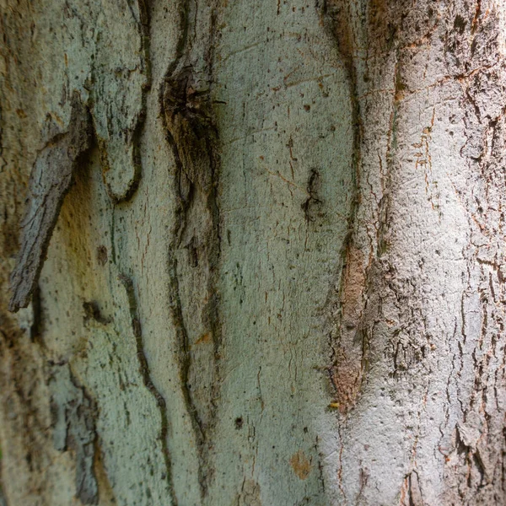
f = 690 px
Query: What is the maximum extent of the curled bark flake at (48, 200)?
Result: ~5.7 inches
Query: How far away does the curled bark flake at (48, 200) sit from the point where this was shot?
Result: ~17.3 inches
